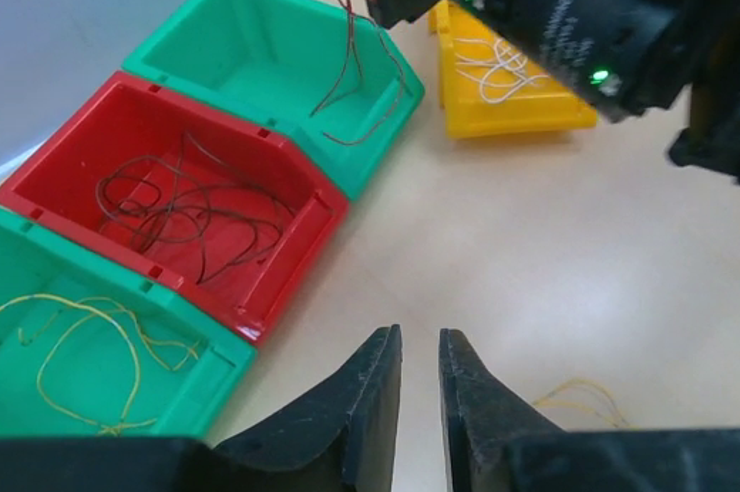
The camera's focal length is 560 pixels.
Q: how much left or right till im lined up with the green bin at (273, 64)
A rough figure will do. Tell me briefly.
A: Estimate: 14 centimeters left.
Q: Tell me how far the end effector's fingertips are from the red bin at (182, 206). A rough figure will do. Answer in a sentence.
A: That's about 34 centimeters.
Q: How far is the green bin at (273, 64) from me, looking through this camera? A rough figure will do. Answer in a sentence.
A: The camera is 48 centimeters from the green bin at (273, 64).
